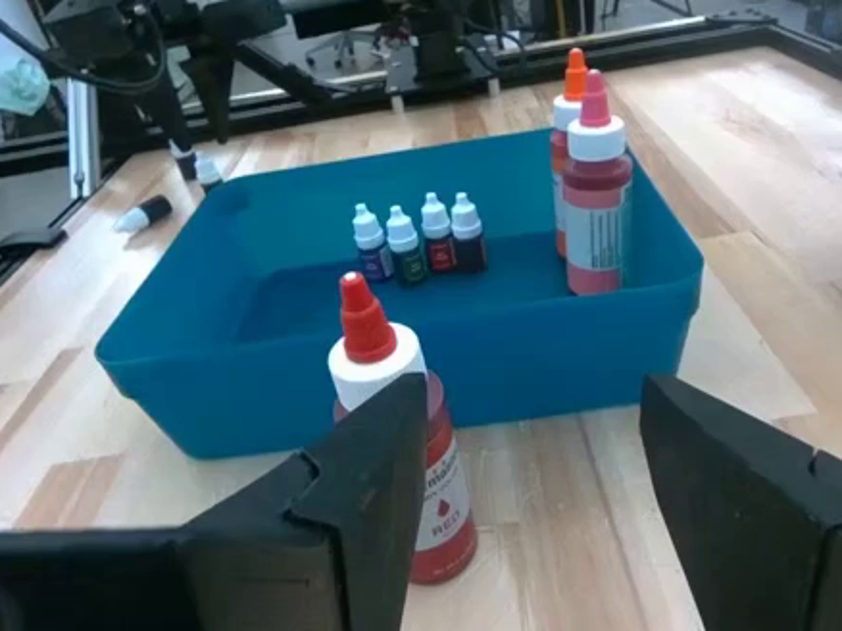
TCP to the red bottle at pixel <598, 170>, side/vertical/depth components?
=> 50 mm to the right, 3 mm up and 206 mm forward, relative to the hand.
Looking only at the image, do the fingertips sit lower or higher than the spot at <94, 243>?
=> The fingertips are lower in the image.
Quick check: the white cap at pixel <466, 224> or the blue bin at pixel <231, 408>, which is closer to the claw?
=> It's the blue bin that's closer.
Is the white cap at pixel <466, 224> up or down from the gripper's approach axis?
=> In the gripper frame, the vertical direction toward the white cap at pixel <466, 224> is down.
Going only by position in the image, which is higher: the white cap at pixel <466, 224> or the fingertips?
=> The white cap at pixel <466, 224> is higher in the image.
